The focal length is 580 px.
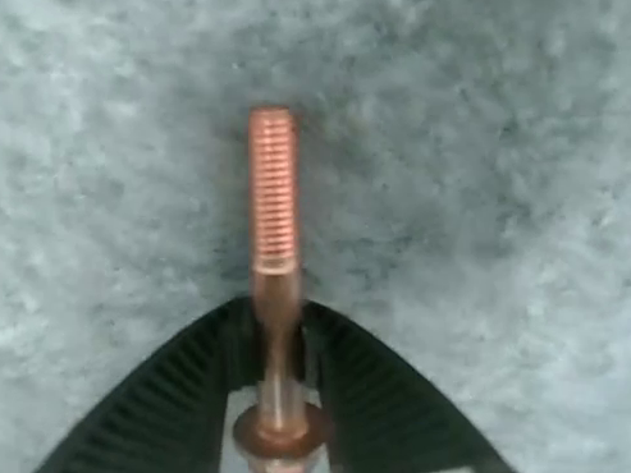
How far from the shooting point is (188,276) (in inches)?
4.83

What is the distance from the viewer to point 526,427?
0.473 ft

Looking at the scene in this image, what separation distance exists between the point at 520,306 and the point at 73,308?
0.10 m

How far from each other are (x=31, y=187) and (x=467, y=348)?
9.8cm

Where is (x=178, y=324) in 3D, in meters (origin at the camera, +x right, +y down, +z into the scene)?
(-0.030, 0.019, 0.129)

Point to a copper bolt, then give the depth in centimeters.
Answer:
(274,206), 11.0 centimeters

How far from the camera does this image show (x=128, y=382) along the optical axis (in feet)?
0.33

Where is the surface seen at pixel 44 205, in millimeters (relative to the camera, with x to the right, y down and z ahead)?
(-54, -6, 115)

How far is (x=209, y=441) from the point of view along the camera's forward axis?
91 millimetres

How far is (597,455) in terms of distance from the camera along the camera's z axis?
148mm

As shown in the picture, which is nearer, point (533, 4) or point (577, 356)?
point (533, 4)

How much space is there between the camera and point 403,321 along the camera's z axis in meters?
0.13

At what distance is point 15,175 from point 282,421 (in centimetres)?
7.2

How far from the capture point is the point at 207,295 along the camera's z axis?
125 mm

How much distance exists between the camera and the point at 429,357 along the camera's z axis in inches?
5.28

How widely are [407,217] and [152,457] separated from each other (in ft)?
0.21

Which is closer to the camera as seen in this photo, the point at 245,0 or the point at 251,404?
the point at 245,0
